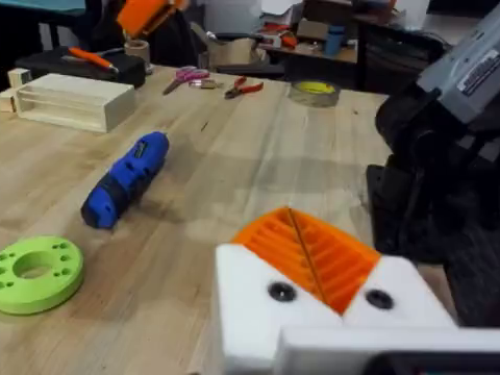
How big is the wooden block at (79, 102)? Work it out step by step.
True span ≈ 21.0 cm
Edges: (15, 93), (133, 111)
Span in pixels = sqrt((133 - 15)^2 + (111 - 93)^2) = 119 px
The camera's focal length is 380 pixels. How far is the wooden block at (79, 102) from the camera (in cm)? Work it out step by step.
Distance = focal length * true span / span in pixels = 380 * 21.0 / 119 = 67.1 cm
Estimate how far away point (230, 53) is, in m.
1.539
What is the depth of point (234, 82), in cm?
89.1
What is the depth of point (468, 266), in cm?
39.8
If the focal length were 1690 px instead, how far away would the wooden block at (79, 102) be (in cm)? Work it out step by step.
Distance = focal length * true span / span in pixels = 1690 * 21.0 / 119 = 298.2 cm
